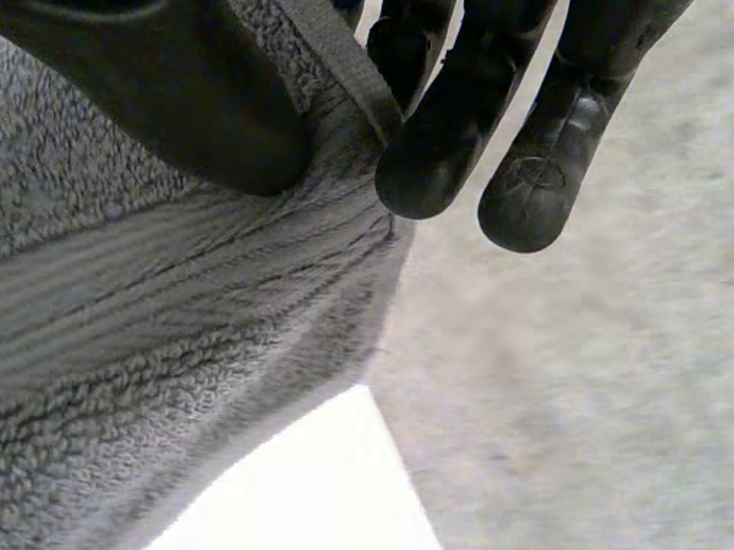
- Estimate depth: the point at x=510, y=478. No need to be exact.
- 59 cm
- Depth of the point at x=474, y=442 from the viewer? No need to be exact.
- 61 cm
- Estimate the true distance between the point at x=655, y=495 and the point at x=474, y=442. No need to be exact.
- 17 cm
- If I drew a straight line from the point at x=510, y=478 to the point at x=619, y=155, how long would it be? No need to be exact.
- 34 cm
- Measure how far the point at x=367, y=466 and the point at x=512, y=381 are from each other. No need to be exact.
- 17 cm
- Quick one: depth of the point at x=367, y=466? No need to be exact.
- 59 cm
